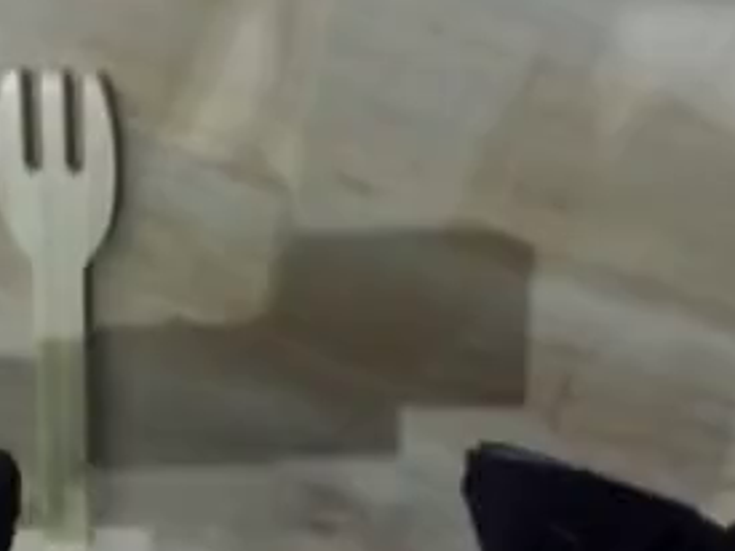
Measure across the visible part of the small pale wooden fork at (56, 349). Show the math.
Actual size ≈ 11.2 cm
Edge pixels: (56, 70), (56, 544)
Size in pixels = 544 - 70 = 474 px
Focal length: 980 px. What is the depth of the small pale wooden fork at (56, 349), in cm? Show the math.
Distance from the camera = focal length · actual size / size in pixels = 980 · 11.2 / 474 = 23.2 cm
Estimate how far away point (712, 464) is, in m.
0.242
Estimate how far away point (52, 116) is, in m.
0.202
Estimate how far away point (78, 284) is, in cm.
21.7
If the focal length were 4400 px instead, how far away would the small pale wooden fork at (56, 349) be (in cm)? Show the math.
Distance from the camera = focal length · actual size / size in pixels = 4400 · 11.2 / 474 = 104.0 cm
